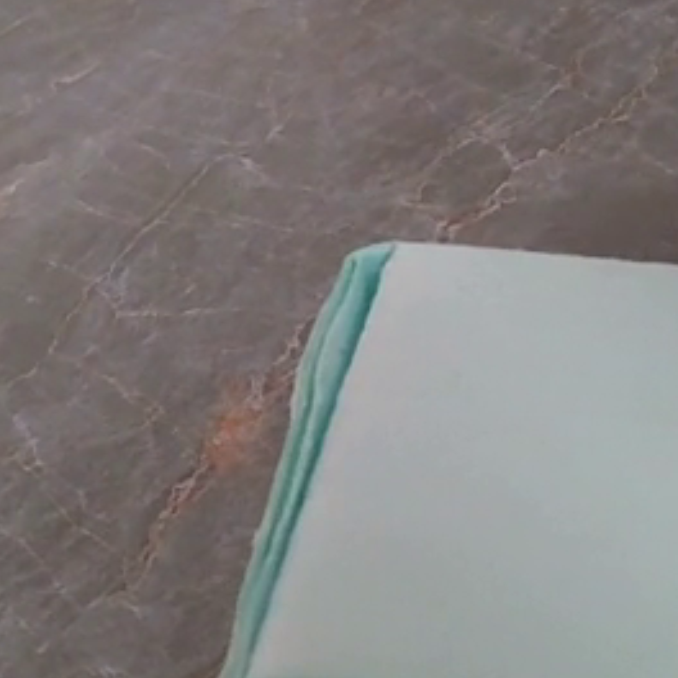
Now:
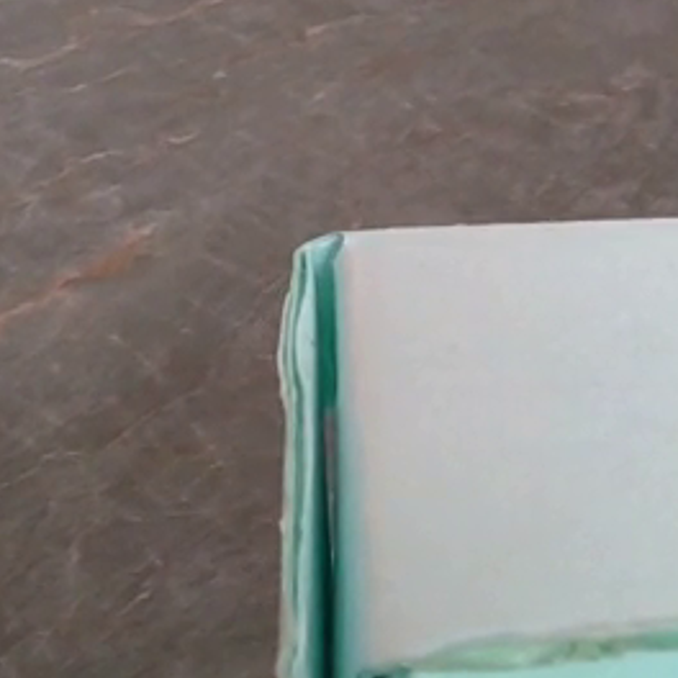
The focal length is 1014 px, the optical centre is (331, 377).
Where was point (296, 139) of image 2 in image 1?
[217, 43]
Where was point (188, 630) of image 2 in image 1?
out of view
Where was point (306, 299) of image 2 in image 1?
moved
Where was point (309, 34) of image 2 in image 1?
out of view
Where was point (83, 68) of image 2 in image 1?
out of view
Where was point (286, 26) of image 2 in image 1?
out of view
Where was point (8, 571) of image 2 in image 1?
out of view
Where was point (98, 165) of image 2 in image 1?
out of view
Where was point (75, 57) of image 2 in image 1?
out of view
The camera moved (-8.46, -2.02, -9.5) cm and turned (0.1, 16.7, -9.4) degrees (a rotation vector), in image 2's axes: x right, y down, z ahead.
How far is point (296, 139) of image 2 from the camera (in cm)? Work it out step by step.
In image 1: (217, 43)
Lens distortion: small
Without the rotation = (217, 43) rotated by (-0.1, -16.7, 9.4) degrees = (-37, -19)
Shift in x = -37 - 296 = -333 px
Pixels from centre = -37 - 331 = -368 px
Depth = (focal length * move right - pixels from centre * move ahead) / shift = (1014 * (-8.46) - (-368) * (-9.5)) / (-333) = (-8578.44 - 3496) / (-333) = -12074.44 / (-333) = 36.3 cm
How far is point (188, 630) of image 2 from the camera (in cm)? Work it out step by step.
In image 1: out of view, so can't triangulate
Depth by eye ≈ 23.7 cm
